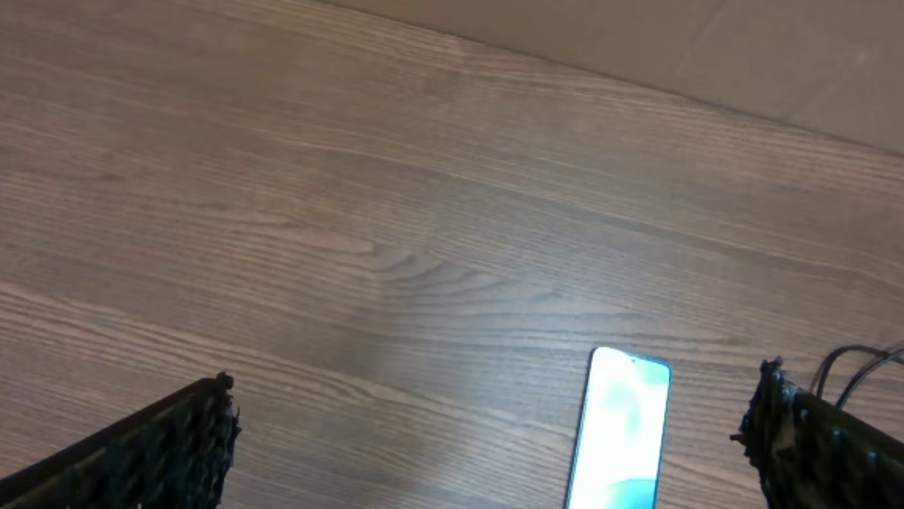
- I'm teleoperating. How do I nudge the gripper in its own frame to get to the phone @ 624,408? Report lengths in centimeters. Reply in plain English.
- Measured from the fingertips in the gripper frame, the phone @ 624,408 lies 13.5 cm right, 27.4 cm down and 26.9 cm forward.
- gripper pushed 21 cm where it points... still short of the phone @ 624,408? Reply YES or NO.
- YES
